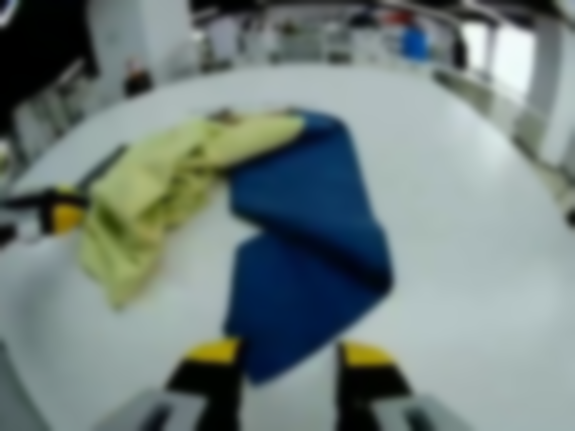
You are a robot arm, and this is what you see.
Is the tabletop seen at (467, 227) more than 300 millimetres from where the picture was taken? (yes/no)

no

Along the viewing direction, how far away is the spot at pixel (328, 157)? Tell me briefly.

242 millimetres.

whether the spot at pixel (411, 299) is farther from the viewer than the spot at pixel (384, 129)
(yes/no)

no

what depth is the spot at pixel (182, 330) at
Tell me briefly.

About 123 millimetres from the camera.

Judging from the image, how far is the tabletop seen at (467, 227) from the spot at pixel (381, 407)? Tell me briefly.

Just about 184 millimetres.

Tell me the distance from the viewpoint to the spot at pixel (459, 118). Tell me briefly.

Around 379 millimetres.

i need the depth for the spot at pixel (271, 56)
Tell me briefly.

Approximately 1875 millimetres.

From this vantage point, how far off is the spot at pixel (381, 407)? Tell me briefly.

About 49 millimetres from the camera.

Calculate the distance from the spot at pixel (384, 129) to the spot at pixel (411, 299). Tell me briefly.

Looks like 264 millimetres.

